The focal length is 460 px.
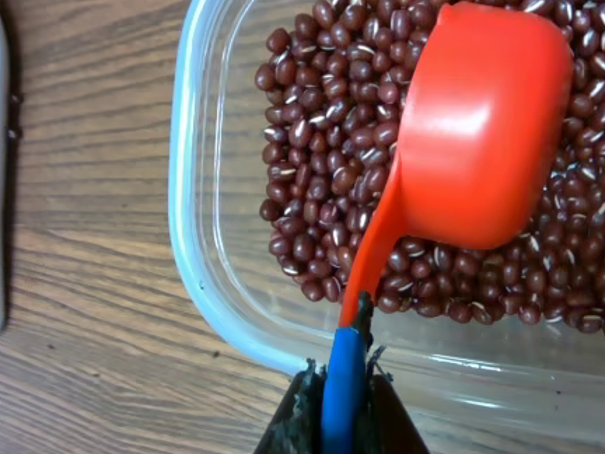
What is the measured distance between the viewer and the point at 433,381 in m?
0.163

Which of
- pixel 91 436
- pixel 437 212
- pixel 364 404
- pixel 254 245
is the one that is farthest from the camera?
pixel 91 436

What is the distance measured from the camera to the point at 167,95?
22.6 centimetres

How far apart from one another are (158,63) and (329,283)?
0.508ft

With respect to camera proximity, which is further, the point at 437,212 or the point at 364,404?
the point at 437,212

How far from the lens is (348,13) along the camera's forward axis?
12.9 centimetres

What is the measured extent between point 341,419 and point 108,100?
0.223 meters

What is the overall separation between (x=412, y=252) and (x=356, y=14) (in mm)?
69

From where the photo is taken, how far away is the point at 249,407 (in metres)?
0.200

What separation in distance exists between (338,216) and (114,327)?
0.157 metres

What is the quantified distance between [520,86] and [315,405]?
77 millimetres

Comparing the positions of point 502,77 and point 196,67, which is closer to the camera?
point 502,77

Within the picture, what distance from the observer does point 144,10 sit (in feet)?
0.767

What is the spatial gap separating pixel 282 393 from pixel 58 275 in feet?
0.473

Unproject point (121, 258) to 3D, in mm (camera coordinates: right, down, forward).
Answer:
(-89, 16, 237)

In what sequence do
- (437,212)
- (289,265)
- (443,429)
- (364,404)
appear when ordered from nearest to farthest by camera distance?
(364,404) < (437,212) < (289,265) < (443,429)

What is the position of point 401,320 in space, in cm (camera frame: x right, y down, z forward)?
(3.8, 3.5, 16.9)

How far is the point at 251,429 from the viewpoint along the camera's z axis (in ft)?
0.654

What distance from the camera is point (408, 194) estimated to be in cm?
10.5

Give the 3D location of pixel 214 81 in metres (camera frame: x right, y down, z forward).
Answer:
(-0.023, -0.039, 0.125)

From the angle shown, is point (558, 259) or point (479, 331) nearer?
point (558, 259)

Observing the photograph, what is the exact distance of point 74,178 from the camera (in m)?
0.254

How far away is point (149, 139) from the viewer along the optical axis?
23.0 centimetres
